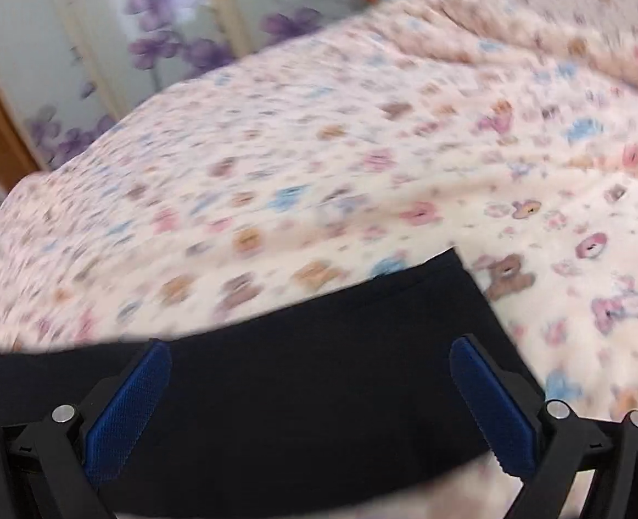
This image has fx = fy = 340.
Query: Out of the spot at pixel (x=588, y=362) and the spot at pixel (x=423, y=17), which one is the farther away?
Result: The spot at pixel (x=423, y=17) is the farther one.
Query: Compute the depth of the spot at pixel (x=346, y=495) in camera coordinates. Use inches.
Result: Approximately 5.8 inches.
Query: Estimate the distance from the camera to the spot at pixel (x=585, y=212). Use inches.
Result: About 7.7 inches.
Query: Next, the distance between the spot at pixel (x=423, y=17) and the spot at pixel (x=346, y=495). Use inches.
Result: Roughly 32.6 inches.
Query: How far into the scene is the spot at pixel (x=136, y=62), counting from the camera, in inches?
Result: Roughly 58.5 inches from the viewpoint.
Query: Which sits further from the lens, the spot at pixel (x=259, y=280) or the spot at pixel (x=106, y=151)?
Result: The spot at pixel (x=106, y=151), it's more distant.
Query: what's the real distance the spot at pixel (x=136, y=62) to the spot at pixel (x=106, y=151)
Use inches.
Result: My estimate is 44.8 inches.
